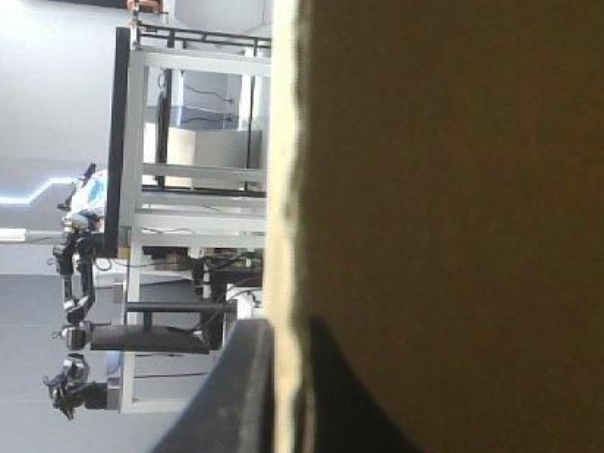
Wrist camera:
Prompt: The point at [195, 60] and the point at [100, 28]: which is further from the camera?
Response: the point at [100, 28]

Prompt: Camera-to-point at [342, 355] range in meters?
Response: 0.10 m

Prompt: How far is the point at [173, 368] from where the picture was taken in meters?
Response: 3.30 m

Prompt: Distance of the point at [298, 371] from the lens in meters?
Response: 0.10 m

Prompt: what depth is the point at [170, 220] at
(in meters)
Response: 2.80 m

